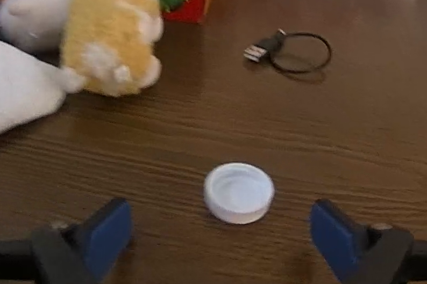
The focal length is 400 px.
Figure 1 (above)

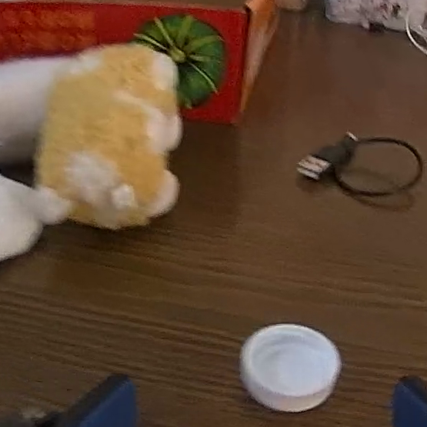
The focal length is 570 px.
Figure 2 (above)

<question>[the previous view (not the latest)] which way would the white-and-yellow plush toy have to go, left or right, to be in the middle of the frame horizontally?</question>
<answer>Right.</answer>
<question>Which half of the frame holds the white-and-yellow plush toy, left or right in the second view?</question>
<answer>Left.</answer>
